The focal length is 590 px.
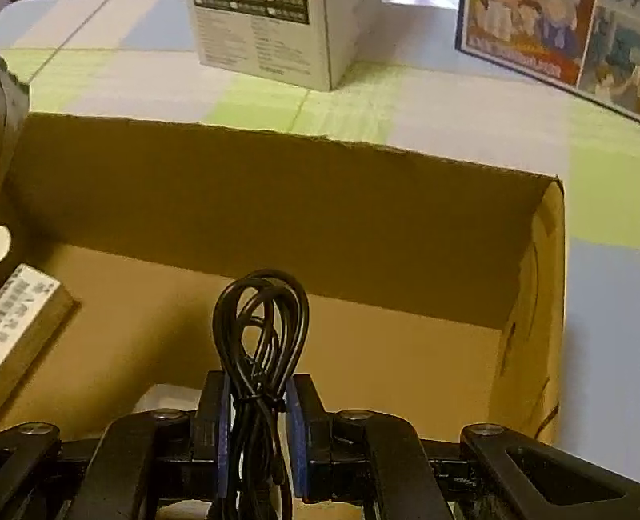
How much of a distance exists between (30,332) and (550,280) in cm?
28.9

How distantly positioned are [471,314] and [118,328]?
0.698ft

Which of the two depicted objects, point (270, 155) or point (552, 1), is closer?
point (270, 155)

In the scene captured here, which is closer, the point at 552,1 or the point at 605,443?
the point at 605,443

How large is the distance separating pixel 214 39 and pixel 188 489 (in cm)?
46.1

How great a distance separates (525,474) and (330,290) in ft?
0.894

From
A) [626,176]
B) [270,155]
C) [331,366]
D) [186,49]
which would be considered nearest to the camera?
[270,155]

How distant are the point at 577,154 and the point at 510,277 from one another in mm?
188

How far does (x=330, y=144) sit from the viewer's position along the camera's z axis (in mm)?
260

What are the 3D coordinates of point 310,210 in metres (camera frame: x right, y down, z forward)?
(-0.005, -0.025, 0.298)

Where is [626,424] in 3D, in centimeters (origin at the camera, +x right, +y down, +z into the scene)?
(17.7, 9.4, 30.3)

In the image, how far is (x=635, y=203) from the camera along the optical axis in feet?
1.300

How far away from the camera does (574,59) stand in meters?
0.444

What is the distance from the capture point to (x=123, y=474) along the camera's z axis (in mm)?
73

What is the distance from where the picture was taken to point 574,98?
46.8 cm

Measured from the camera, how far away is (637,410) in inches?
12.07

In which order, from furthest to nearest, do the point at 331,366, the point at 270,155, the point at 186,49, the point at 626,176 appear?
1. the point at 186,49
2. the point at 626,176
3. the point at 331,366
4. the point at 270,155

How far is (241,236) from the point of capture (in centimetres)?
33.1

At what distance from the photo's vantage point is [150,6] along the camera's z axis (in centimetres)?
59.0

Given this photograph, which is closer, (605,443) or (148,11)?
(605,443)

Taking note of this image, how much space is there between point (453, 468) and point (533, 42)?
1.492 ft

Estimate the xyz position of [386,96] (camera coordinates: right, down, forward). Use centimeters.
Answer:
(5.5, -13.3, 47.6)

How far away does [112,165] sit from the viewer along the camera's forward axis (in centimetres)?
30.9
